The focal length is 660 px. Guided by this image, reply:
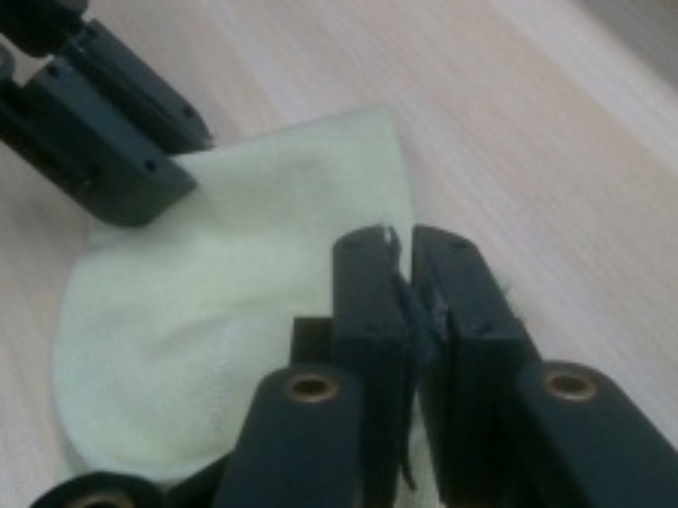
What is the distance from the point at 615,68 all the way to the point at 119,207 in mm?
147

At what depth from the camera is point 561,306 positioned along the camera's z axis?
0.154 metres

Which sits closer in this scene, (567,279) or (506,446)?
(506,446)

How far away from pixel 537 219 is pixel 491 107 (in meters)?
0.039

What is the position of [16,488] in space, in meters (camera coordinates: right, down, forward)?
(-0.066, 0.048, 0.135)

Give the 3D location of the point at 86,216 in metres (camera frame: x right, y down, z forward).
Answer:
(-0.065, -0.010, 0.170)

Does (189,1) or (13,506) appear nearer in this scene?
(13,506)

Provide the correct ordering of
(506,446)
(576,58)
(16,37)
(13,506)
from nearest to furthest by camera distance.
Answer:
(506,446), (13,506), (16,37), (576,58)

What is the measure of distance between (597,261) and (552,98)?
5.5 centimetres

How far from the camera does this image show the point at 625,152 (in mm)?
178

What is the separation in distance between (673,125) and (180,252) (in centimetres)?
13.9

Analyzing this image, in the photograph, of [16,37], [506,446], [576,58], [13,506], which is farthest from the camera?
[576,58]

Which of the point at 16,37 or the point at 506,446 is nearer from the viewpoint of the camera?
the point at 506,446

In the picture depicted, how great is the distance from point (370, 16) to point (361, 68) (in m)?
0.024

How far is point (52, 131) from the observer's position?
0.138m

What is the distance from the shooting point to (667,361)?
14.7 cm

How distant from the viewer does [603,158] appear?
0.177 meters

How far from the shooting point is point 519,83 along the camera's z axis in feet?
0.630

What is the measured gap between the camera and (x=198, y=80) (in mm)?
194

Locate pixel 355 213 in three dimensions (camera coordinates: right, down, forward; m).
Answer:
(0.004, -0.010, 0.152)

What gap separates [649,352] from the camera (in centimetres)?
14.8

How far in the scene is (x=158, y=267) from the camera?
0.151 metres

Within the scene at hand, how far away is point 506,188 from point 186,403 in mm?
99
